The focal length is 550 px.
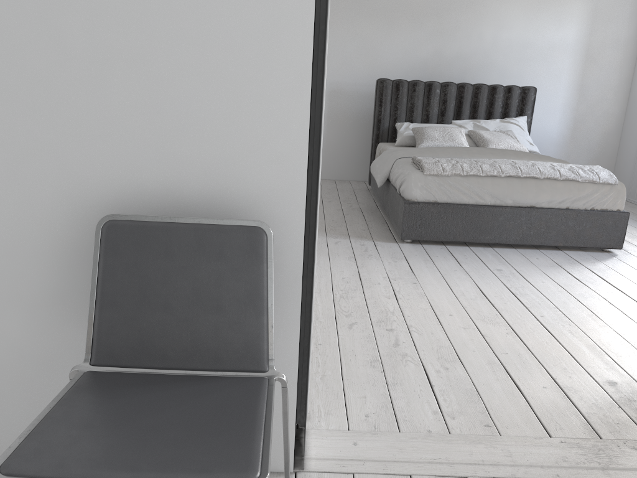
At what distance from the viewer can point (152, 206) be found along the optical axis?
1414 mm

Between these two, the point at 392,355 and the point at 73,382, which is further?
the point at 392,355

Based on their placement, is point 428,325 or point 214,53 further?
point 428,325

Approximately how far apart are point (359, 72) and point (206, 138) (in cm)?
506

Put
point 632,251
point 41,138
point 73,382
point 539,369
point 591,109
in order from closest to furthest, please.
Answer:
point 73,382, point 41,138, point 539,369, point 632,251, point 591,109

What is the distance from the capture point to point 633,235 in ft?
15.2

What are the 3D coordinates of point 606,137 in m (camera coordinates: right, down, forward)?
(3.32, -1.15, 6.37)

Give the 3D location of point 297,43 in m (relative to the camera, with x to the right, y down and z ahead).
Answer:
(-0.05, -0.46, 1.31)

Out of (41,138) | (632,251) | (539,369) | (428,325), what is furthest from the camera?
(632,251)

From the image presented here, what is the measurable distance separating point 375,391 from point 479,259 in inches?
77.6

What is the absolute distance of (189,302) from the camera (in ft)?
4.32

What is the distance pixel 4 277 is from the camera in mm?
1462

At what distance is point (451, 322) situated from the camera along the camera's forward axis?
9.00 feet

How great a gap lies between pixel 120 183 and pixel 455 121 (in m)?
4.91

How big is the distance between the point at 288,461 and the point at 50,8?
127 cm

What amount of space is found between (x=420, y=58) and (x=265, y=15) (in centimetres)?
517

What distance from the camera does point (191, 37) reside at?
130 centimetres

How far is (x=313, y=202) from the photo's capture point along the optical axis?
1643 mm

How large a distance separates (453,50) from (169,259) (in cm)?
553

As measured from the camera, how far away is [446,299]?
3036 millimetres

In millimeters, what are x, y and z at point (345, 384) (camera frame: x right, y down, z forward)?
(105, 570, 2136)

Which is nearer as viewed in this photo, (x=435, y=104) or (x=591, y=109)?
(x=435, y=104)

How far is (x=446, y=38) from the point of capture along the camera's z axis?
238 inches
